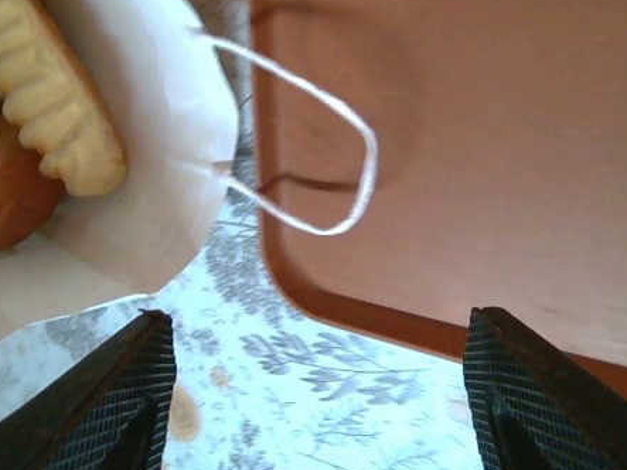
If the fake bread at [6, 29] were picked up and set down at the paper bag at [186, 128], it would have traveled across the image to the right.
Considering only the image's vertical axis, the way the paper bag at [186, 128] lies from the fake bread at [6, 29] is down.
